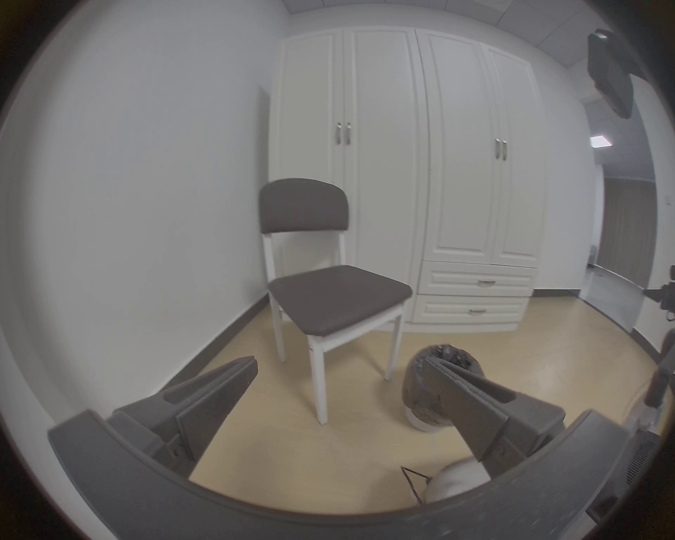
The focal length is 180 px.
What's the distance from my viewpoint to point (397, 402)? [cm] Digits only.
59.0
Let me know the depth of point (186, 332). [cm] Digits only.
62.7
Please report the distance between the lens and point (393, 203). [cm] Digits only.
80.2
